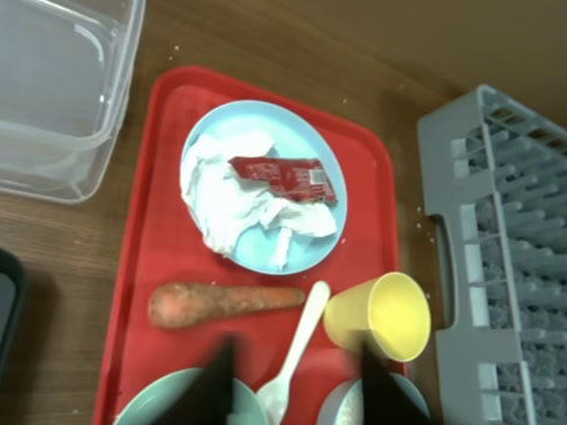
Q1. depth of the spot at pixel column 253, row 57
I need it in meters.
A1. 0.455m.

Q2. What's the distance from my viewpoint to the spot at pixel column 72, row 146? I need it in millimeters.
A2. Its depth is about 235mm.

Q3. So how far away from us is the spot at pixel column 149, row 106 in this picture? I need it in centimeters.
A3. Maybe 35.8cm.

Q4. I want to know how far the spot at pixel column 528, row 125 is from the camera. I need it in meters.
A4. I'd estimate 0.574m.

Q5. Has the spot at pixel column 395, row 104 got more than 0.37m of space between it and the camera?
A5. Yes.

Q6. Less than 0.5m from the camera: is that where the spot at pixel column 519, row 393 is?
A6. Yes.

